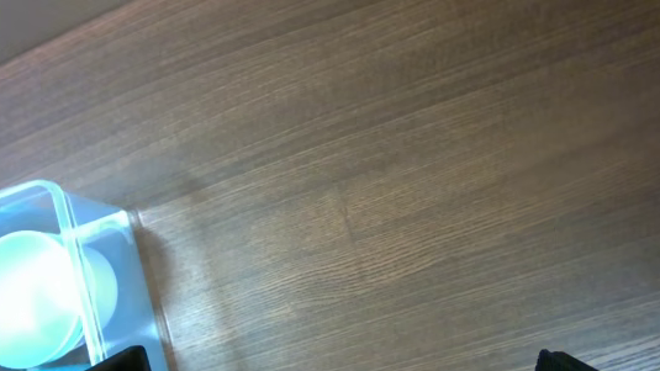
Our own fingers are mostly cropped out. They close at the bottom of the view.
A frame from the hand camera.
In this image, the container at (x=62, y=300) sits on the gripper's left.
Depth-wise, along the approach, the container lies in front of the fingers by 25.0 cm.
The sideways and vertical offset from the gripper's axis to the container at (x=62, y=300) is 28.9 cm to the left and 16.4 cm down.
